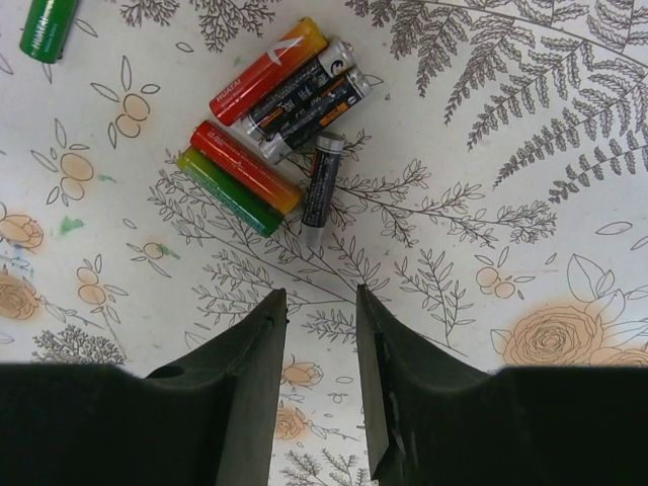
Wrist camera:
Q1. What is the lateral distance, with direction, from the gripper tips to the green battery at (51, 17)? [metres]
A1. Left by 0.084 metres.

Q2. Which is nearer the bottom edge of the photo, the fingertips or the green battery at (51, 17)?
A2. The fingertips.

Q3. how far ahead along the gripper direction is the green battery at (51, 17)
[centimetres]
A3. 5.1 centimetres.

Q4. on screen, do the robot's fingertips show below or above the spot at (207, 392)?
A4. Above.

